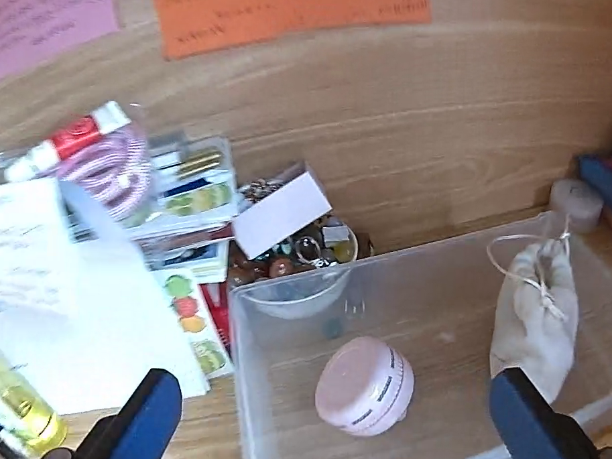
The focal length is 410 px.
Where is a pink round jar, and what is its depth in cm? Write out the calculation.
Pixel: (365, 394)
Edges: (345, 432), (387, 343)
Size in pixels = √((387 - 345)² + (432 - 343)²) = 98 px
Real size ≈ 5.8 cm
Distance = focal length × real size / size in pixels = 410 × 5.8 / 98 = 24.3 cm
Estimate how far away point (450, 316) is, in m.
0.328
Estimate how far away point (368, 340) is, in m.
0.248
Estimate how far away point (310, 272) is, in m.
0.280
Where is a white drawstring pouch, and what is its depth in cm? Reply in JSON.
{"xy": [535, 327], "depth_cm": 21.2}
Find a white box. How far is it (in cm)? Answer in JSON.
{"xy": [280, 216], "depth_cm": 28.9}
